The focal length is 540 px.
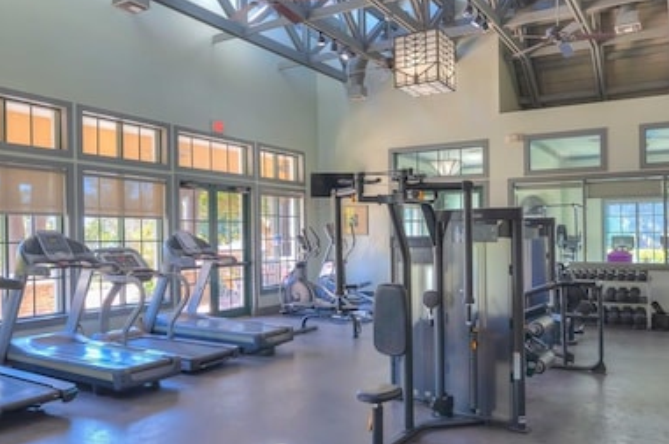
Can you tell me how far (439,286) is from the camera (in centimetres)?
438

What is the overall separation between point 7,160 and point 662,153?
9.32 m

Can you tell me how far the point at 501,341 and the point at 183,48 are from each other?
23.1 ft

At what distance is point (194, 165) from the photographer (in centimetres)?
931

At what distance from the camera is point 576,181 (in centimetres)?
893

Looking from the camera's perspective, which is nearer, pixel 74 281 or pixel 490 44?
pixel 74 281

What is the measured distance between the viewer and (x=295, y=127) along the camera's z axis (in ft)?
37.0

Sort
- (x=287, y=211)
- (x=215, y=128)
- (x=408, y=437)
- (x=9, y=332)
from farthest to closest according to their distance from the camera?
(x=287, y=211)
(x=215, y=128)
(x=9, y=332)
(x=408, y=437)

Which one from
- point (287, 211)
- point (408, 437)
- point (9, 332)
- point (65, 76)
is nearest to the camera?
point (408, 437)

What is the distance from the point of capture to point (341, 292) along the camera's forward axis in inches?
166

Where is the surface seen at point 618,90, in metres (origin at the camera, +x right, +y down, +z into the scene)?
(5.67, -2.62, 9.85)

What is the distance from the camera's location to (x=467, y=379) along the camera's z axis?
14.7 feet

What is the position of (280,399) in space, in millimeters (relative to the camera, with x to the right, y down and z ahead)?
(-469, 1646, 5315)

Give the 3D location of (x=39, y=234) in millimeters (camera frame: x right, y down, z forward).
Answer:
(-3043, 102, 6276)

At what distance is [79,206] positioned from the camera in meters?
7.66

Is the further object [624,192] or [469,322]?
[624,192]

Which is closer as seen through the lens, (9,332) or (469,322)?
(469,322)

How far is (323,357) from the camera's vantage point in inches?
275

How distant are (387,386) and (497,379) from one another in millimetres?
1165

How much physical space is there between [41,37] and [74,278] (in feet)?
10.1

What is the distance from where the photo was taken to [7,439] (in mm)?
4643

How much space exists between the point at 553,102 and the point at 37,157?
29.4ft

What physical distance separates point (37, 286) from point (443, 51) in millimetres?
6004
